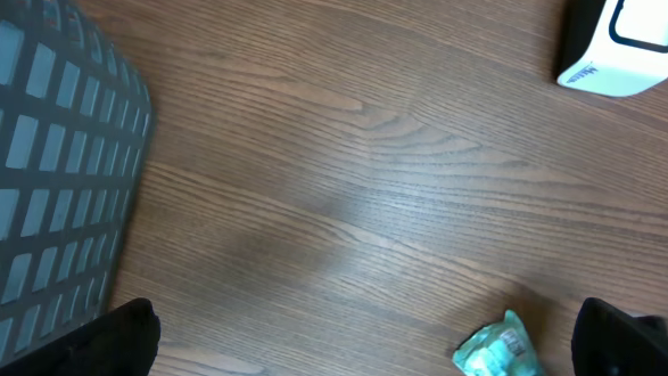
Q1. Looking at this photo, would you say the spot at pixel column 75, row 157 is nearer to the camera than the spot at pixel column 522, row 206?
A: No
B: Yes
A1. B

Q2. Is it the case that the spot at pixel column 98, row 209 is closer to the camera than the spot at pixel column 299, row 171?
A: No
B: Yes
A2. B

Q3. Please tell me the depth of the spot at pixel column 491, row 27 as seen from the camera.
A: 39 centimeters
B: 76 centimeters
C: 20 centimeters
A3. A

Q4. I'd like to know the distance between the spot at pixel column 299, row 171 and the spot at pixel column 414, row 325.
A: 69 centimeters
B: 20 centimeters
C: 30 centimeters
D: 45 centimeters
A4. B

Q5. How far away does the spot at pixel column 373, row 84 sit from the point where this was shot?
A: 38 centimeters
B: 81 centimeters
A5. A

Q6. Distance of the spot at pixel column 414, row 325 from the lens?
A: 37 centimeters
B: 68 centimeters
C: 12 centimeters
D: 21 centimeters
A6. A

Q7. Based on this photo, what's the distance between the spot at pixel column 373, row 84 and the spot at pixel column 522, row 206?
A: 20 centimeters
B: 5 centimeters
C: 10 centimeters
D: 3 centimeters
A7. A

